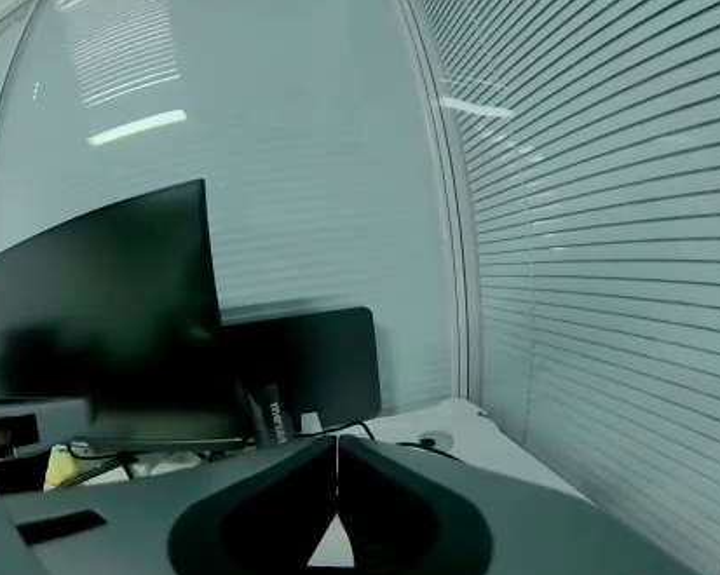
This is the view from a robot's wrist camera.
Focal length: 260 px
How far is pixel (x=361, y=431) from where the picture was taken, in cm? 44.9 cm
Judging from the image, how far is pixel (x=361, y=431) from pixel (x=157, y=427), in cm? 34.3 cm
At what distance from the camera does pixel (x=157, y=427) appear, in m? 0.260 m
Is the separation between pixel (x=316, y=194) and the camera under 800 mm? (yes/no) yes
